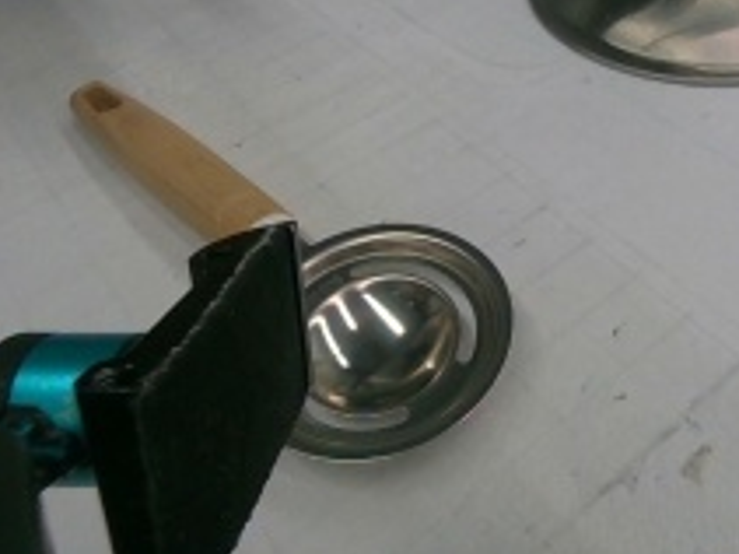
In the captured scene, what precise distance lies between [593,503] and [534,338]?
4.8cm

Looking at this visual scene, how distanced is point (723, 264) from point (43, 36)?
0.296 meters

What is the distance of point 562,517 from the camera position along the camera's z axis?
0.173 meters

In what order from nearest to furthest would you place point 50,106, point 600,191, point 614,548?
1. point 614,548
2. point 600,191
3. point 50,106

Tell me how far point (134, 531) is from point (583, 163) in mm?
203

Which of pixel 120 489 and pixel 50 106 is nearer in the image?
pixel 120 489

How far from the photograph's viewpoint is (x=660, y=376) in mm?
189

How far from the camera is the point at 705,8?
0.276 m

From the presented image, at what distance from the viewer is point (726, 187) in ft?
0.740

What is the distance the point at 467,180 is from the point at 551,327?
65 mm

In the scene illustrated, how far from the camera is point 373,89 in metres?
0.289

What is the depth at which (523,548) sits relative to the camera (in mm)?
170

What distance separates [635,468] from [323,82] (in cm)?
18.8

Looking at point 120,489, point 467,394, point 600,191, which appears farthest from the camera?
point 600,191

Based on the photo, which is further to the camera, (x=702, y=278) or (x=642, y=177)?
(x=642, y=177)

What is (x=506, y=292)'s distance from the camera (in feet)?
0.662

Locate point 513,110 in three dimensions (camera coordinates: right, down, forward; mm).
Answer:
(52, -60, 267)

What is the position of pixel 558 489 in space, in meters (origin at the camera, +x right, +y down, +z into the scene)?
(0.045, 0.050, 0.177)

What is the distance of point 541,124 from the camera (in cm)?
25.9

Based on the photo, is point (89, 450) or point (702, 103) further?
point (702, 103)

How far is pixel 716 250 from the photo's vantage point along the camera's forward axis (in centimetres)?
21.1

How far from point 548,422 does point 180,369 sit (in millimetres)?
133

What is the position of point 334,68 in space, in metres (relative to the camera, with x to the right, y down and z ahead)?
(-0.013, -0.082, 0.302)
